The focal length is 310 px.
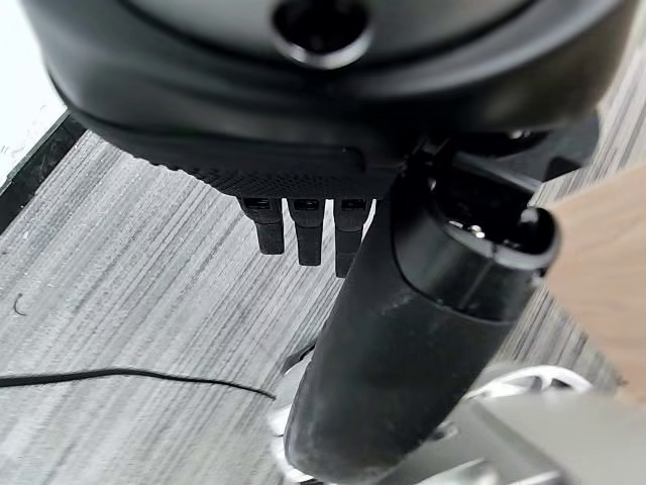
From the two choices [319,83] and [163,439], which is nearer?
[319,83]

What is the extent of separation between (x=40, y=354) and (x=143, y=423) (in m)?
0.209

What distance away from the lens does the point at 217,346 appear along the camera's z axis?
1.906ft

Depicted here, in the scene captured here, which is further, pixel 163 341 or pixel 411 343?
pixel 163 341

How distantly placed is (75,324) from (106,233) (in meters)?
0.167

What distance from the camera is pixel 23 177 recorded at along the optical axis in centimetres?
54.9

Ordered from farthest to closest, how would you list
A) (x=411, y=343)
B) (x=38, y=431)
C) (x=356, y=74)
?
(x=38, y=431) → (x=411, y=343) → (x=356, y=74)

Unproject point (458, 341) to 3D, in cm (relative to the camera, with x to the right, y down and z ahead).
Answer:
(2.5, 1.8, 6.4)

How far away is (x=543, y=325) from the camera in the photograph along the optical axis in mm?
660

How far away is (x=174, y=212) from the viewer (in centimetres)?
59.7

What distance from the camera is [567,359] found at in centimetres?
65.8

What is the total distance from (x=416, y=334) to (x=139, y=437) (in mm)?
677

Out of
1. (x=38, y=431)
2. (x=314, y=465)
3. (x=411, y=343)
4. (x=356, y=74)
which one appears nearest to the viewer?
(x=356, y=74)

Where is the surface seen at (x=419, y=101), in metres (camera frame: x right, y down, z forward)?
(0.012, -0.023, 0.046)

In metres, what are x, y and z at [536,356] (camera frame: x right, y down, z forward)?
(0.419, 0.216, 0.649)

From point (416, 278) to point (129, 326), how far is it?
0.644 meters

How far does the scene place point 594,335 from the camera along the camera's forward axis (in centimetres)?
60.7

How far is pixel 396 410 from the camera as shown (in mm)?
74

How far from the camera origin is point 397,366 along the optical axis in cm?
6.9

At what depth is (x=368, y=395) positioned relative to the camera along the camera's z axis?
7.5 cm

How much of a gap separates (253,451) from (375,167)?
0.653 metres

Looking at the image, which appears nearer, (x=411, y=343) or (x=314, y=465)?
(x=411, y=343)

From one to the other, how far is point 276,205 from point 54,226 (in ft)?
2.103
